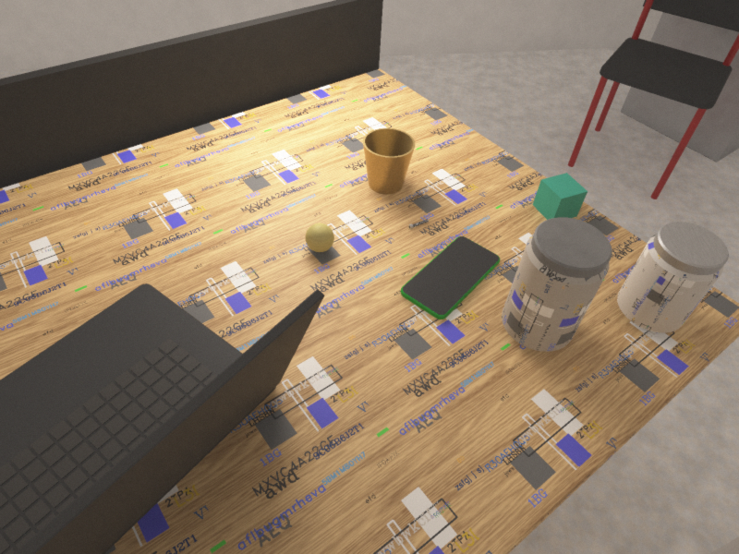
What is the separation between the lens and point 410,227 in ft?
2.581

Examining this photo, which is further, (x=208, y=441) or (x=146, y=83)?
(x=146, y=83)

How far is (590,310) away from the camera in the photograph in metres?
0.701

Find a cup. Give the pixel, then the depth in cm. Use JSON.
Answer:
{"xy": [387, 168], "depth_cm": 79.8}

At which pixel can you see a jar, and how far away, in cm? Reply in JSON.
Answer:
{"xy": [672, 276], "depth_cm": 61.2}

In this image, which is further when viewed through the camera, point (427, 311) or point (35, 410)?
point (427, 311)

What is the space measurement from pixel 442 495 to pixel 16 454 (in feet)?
1.365

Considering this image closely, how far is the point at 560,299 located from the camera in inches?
22.73

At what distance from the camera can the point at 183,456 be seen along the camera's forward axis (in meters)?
0.445

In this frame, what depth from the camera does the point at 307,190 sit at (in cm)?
84.2

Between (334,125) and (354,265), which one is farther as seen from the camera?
(334,125)

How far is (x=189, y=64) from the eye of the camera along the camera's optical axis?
0.891 meters

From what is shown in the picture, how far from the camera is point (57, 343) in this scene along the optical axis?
0.614 m

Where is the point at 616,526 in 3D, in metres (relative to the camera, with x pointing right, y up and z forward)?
(0.639, -0.646, 1.396)

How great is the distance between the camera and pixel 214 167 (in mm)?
871

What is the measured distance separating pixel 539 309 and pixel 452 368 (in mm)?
120

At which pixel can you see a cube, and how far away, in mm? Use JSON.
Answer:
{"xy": [559, 197], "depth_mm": 782}

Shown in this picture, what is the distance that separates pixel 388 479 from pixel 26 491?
0.339 m

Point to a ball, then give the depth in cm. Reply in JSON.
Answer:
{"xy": [320, 237], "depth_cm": 72.2}

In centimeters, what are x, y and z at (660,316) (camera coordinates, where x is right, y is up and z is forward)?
(35.3, -4.7, 65.3)

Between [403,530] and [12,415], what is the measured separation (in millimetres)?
410
